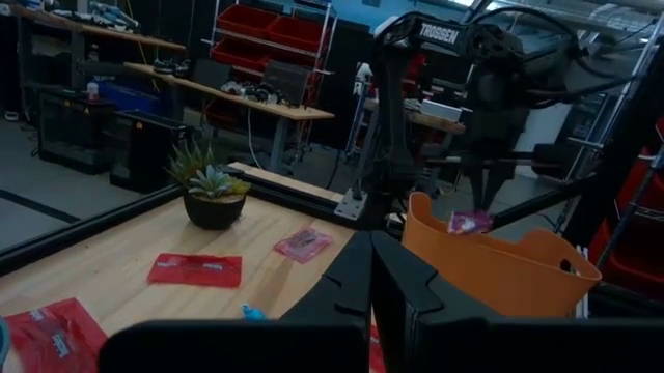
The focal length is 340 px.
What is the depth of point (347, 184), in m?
3.315
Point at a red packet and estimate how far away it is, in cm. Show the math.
Pixel: (192, 269)
Endpoints: (152, 267), (240, 272)
Span in pixels = √((240 − 152)² + (272 − 267)²) = 88 px
Real span ≈ 11.2 cm
Distance from the camera = focal length × real span / span in pixels = 340 × 11.2 / 88 = 43.3 cm
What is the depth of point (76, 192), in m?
2.112
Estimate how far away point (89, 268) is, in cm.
40.5
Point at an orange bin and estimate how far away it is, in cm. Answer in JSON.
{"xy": [510, 274], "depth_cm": 45.7}
